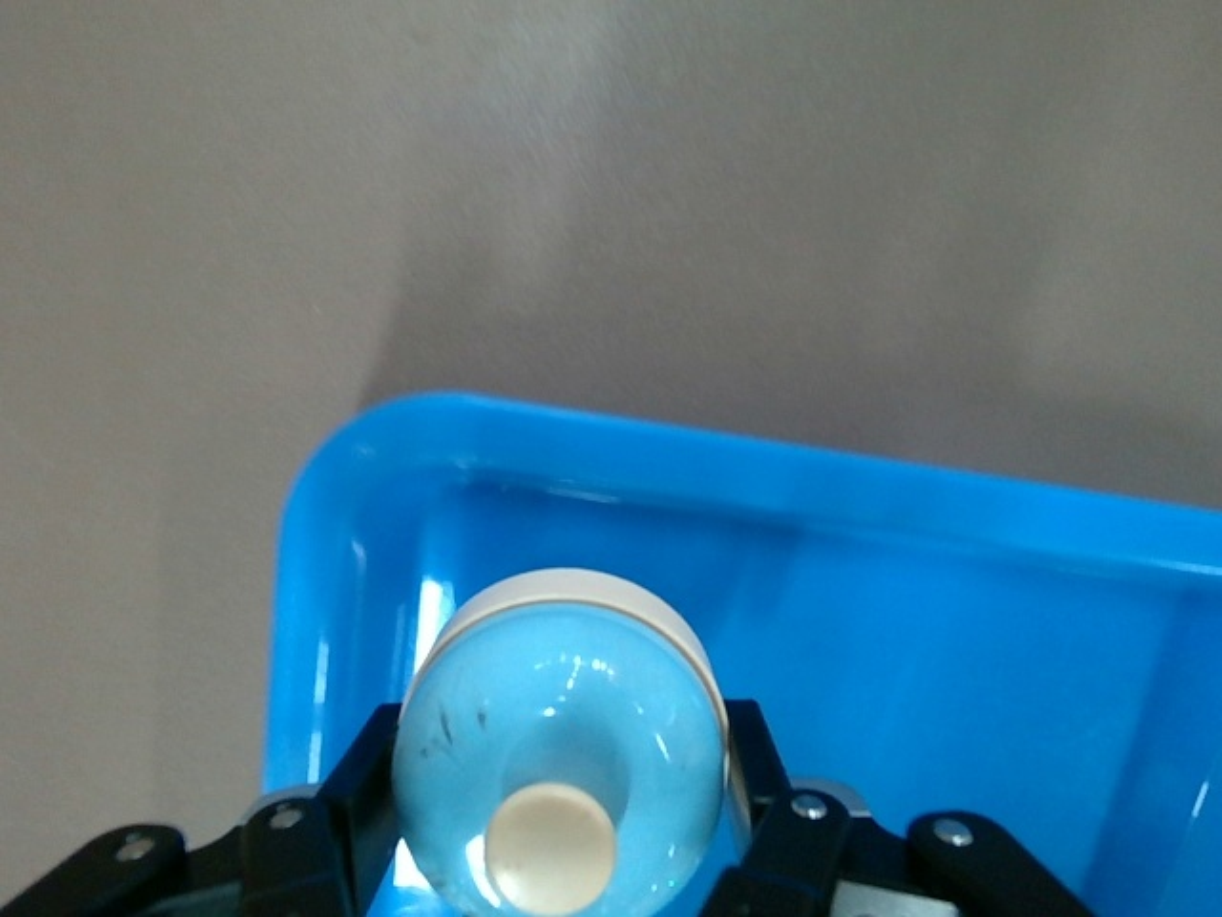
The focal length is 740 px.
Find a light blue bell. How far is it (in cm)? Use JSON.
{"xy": [554, 736], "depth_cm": 11.4}
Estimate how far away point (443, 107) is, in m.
0.163
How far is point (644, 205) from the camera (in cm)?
16.8
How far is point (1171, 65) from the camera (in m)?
0.164
